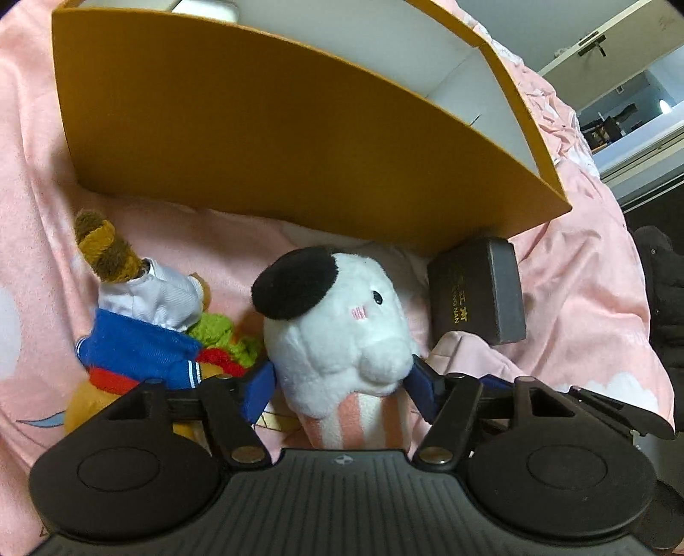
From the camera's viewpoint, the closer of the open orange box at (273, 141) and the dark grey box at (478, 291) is the open orange box.
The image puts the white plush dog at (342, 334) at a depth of 12 cm.
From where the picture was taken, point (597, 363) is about 21 cm away.
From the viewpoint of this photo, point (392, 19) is 22 cm away.
